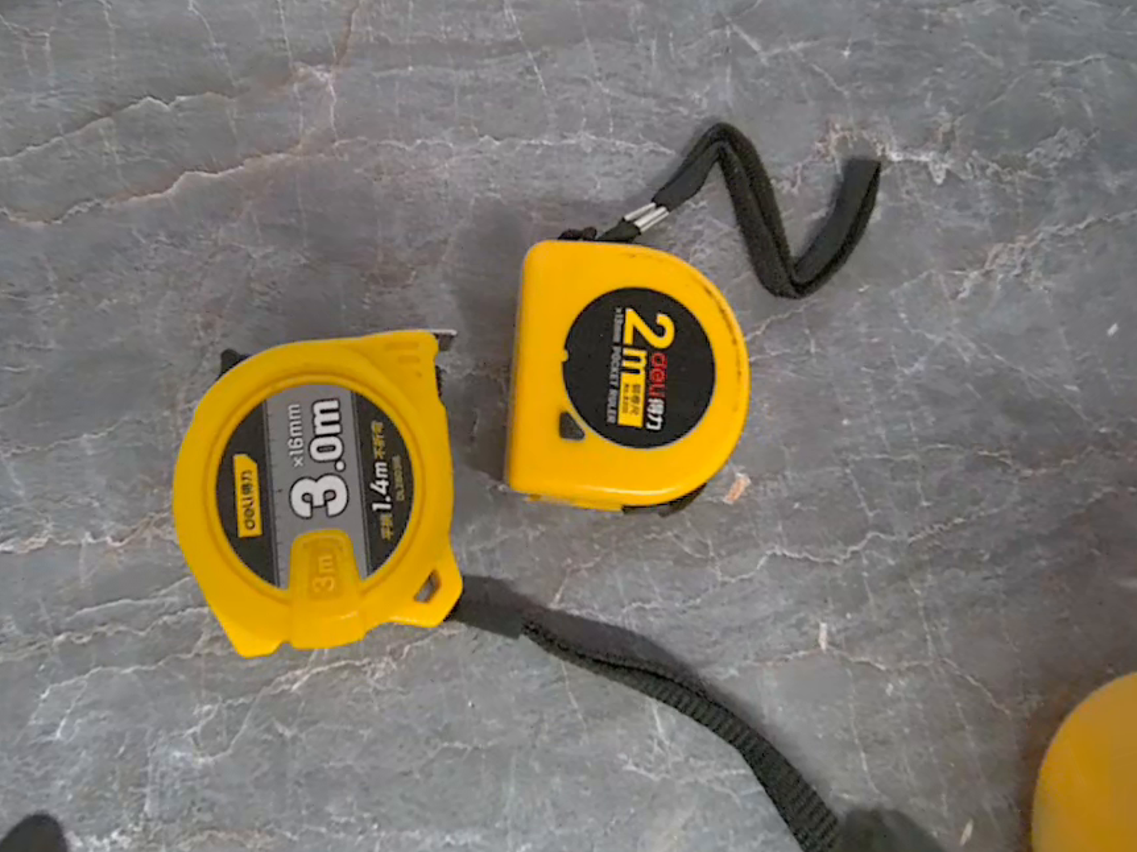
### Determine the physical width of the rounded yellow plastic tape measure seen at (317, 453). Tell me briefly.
Just about 5.7 cm.

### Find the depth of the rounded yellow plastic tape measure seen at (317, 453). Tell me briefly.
Somewhere near 18.2 cm.

